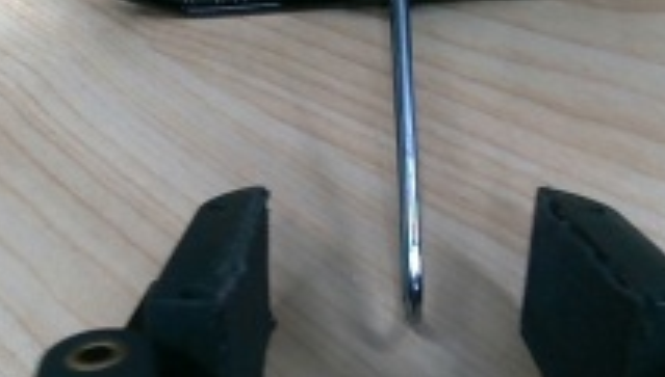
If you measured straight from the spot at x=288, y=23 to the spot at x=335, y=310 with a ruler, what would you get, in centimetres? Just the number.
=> 6.6
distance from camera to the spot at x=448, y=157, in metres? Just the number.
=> 0.126
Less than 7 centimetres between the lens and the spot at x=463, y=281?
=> No.
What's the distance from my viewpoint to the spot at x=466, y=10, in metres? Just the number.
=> 0.146
